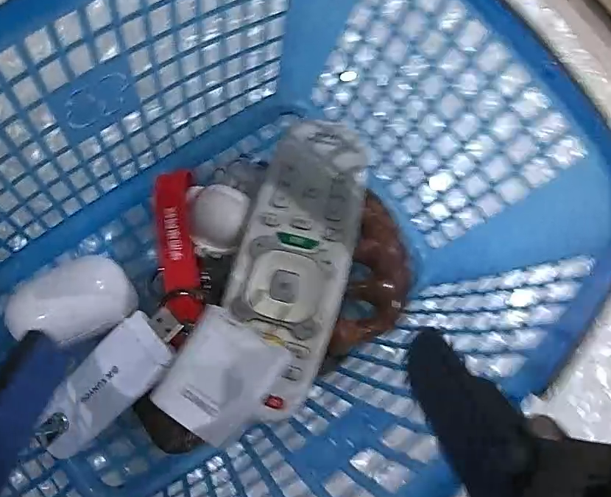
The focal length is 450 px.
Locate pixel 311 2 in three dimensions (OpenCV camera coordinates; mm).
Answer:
(7, -129, 214)

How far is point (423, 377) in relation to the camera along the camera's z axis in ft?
0.337

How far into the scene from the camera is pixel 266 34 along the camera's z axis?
22.4 centimetres

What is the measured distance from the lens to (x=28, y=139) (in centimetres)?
17.2

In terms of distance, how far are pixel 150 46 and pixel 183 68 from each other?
31 mm

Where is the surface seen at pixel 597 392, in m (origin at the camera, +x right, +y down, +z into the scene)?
(0.224, 0.111, 0.278)

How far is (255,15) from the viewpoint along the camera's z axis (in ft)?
0.687

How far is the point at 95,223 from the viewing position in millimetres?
239

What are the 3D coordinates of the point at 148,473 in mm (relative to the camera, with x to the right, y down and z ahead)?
(-81, 127, 217)

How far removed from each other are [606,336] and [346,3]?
30.2cm

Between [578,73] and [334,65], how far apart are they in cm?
20.4

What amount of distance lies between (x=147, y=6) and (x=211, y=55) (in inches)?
2.46

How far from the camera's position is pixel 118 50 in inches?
6.88

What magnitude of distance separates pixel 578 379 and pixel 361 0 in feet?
0.950

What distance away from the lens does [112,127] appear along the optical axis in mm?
207

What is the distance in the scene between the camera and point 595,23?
1104 mm

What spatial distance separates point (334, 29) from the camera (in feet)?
0.757

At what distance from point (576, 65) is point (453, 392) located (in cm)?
31.9
